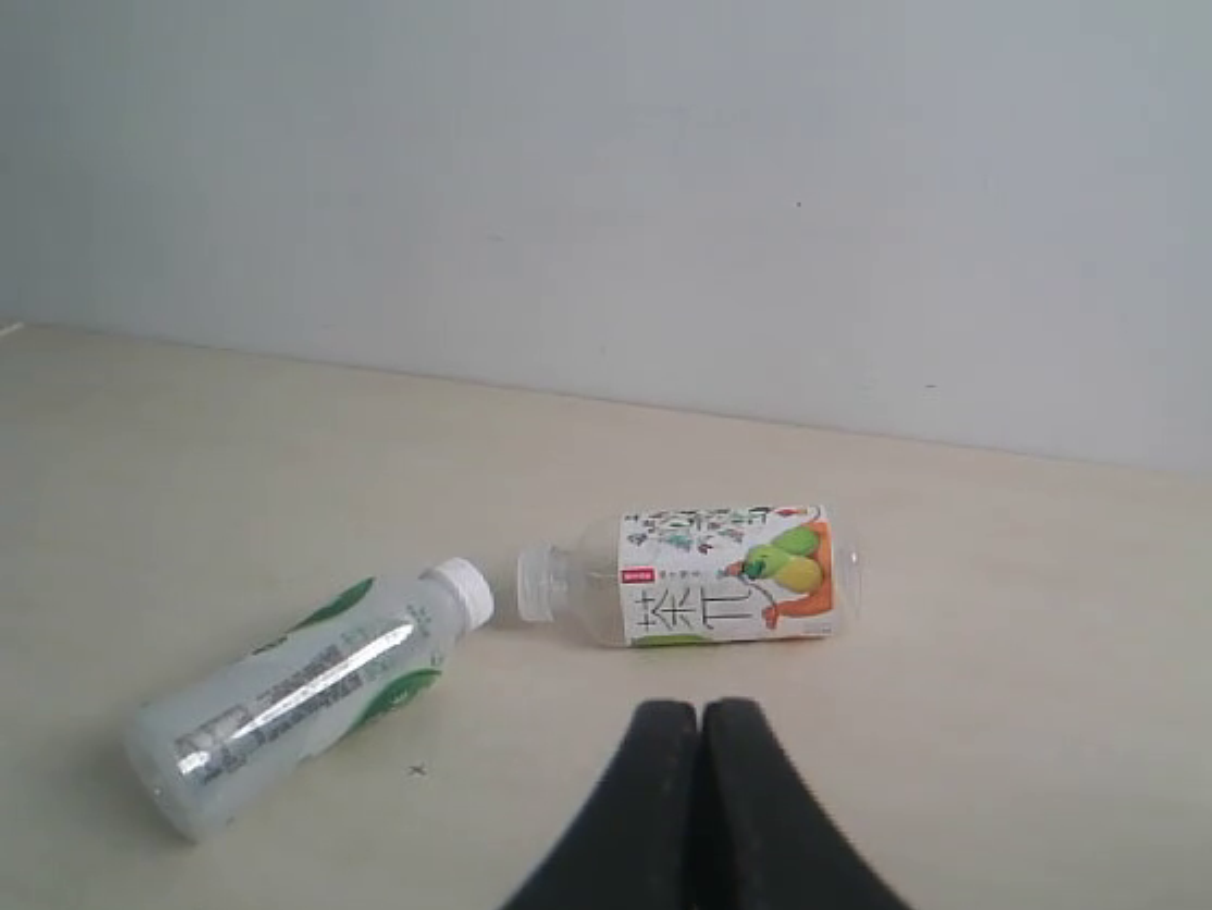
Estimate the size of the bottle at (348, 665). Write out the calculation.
True span ≈ 18.1 cm
Opposite edges: (145, 788), (485, 584)
Span in pixels = √((485 - 145)² + (788 - 584)²) = 397 px
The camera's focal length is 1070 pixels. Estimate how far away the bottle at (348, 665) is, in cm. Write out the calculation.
Depth = focal length · true span / span in pixels = 1070 · 18.1 / 397 = 48.8 cm
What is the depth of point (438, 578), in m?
0.557
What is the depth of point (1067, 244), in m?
0.666
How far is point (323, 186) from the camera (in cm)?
83.7
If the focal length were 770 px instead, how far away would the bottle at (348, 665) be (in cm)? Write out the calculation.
Depth = focal length · true span / span in pixels = 770 · 18.1 / 397 = 35.1 cm
